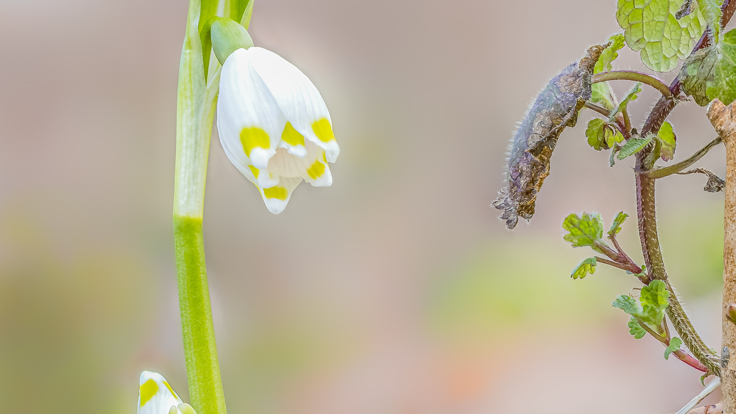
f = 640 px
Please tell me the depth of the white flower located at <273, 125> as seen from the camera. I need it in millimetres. 98
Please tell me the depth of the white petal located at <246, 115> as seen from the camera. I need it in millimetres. 97
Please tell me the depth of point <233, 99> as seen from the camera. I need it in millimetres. 98
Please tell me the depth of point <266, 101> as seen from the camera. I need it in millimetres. 98
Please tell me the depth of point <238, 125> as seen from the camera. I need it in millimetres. 97
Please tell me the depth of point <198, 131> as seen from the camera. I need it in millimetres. 111
